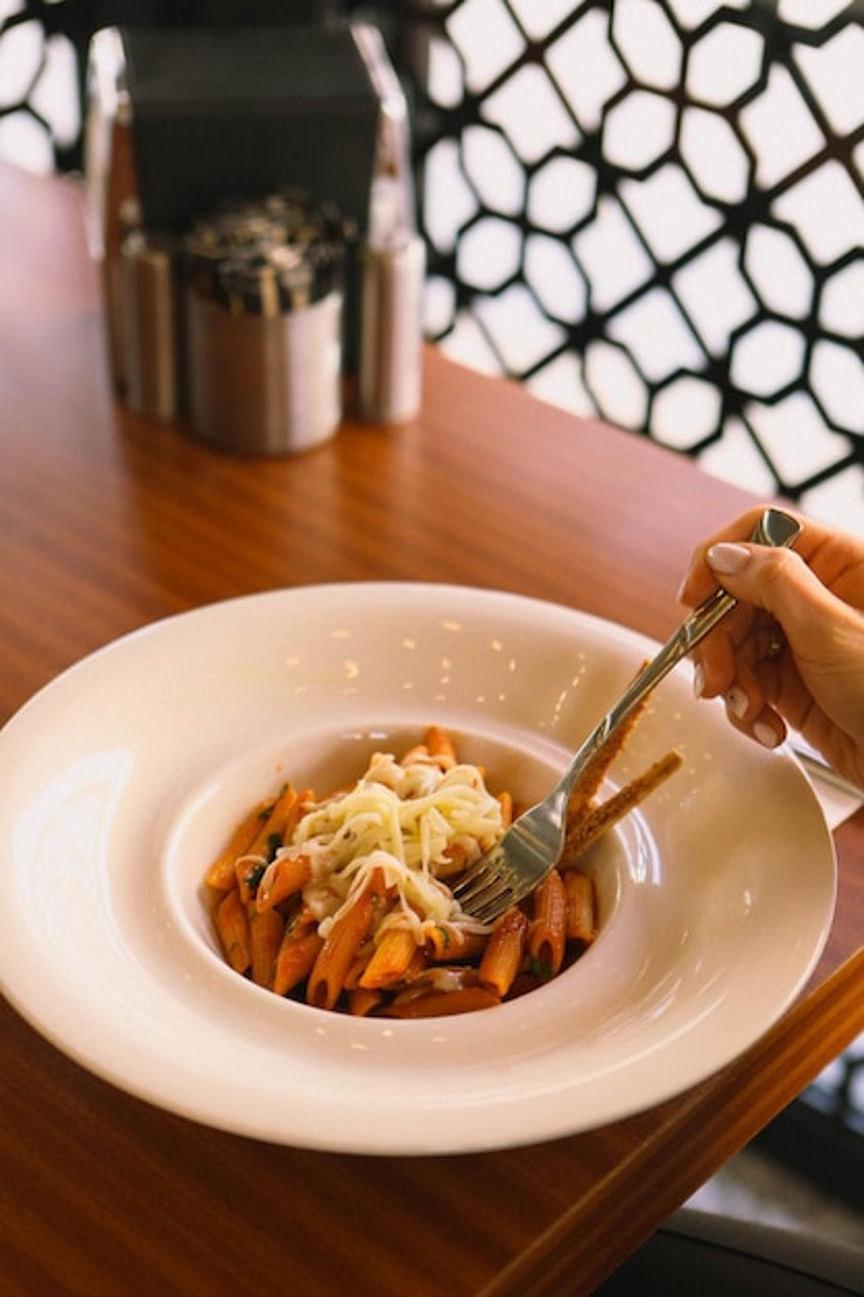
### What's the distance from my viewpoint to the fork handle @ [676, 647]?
~76.5 cm.

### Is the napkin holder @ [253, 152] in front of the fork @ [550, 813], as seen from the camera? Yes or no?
No.

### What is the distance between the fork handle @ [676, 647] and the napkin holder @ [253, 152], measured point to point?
~37.0 cm.

